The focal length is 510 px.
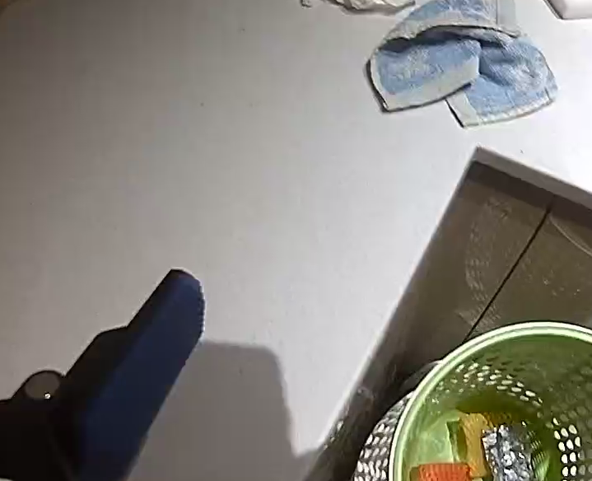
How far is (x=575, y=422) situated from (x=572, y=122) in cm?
38.4

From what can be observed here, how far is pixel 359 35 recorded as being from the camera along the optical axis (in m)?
0.391

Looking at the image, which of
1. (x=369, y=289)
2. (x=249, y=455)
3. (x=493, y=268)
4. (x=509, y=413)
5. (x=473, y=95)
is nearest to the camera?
(x=249, y=455)

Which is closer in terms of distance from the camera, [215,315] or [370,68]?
[215,315]

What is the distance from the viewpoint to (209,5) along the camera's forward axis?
16.86 inches

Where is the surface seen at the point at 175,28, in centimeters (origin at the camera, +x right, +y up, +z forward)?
(-11.4, 18.2, 41.8)

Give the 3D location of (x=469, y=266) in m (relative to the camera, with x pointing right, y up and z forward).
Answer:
(0.173, -0.029, 0.492)

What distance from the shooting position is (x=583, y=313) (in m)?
0.460

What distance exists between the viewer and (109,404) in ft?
0.266

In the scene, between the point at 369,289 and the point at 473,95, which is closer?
the point at 369,289

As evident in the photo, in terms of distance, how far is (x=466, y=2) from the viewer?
1.192 feet

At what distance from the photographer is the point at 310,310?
0.289 m

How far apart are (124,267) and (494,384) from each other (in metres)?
0.440

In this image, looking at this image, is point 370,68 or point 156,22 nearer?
point 370,68

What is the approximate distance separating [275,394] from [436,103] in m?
0.230

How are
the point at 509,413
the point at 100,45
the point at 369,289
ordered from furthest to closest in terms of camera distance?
the point at 509,413 → the point at 100,45 → the point at 369,289

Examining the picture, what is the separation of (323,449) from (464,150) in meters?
0.214

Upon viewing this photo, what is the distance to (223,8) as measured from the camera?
424 mm

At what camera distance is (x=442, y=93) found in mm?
343

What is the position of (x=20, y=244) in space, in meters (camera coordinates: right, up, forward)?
(-0.199, -0.012, 0.329)

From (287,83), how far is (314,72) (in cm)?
2.3

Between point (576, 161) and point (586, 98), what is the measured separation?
6.7 centimetres

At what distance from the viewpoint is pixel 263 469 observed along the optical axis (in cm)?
25.1
